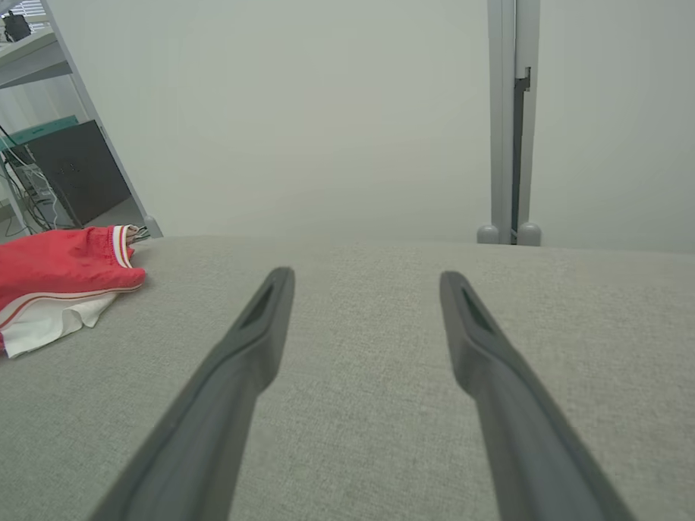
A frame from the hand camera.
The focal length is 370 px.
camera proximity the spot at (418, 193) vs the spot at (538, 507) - The spot at (538, 507).
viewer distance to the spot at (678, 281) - 28 cm.
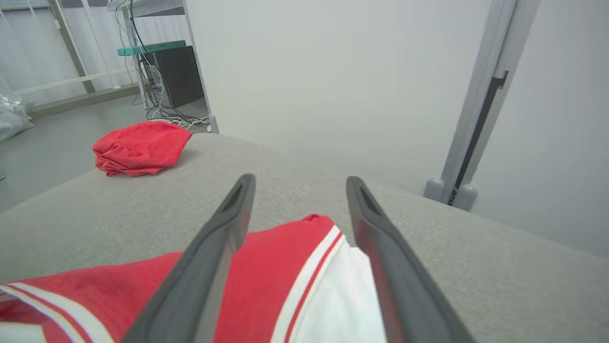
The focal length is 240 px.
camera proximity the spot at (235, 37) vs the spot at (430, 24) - The spot at (430, 24).
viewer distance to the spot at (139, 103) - 224 cm.
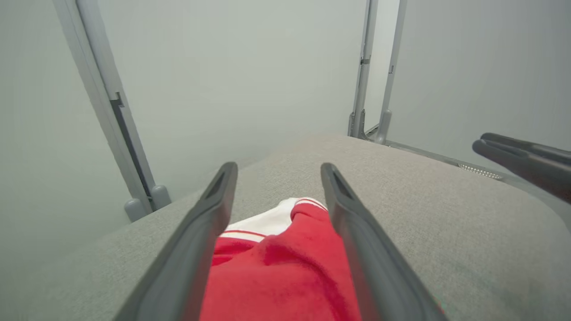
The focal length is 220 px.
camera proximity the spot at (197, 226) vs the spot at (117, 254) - The spot at (197, 226).
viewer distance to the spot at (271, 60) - 71 cm.
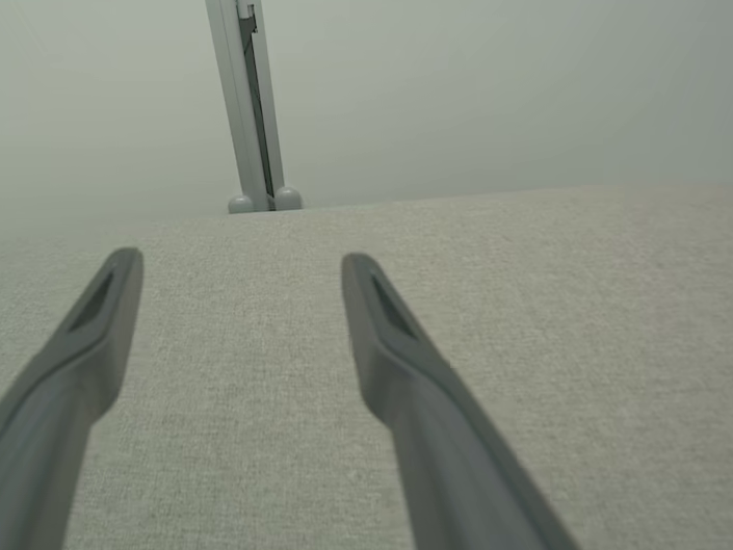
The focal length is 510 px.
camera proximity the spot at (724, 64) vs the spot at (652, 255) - The spot at (652, 255).
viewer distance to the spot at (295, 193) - 74 cm.
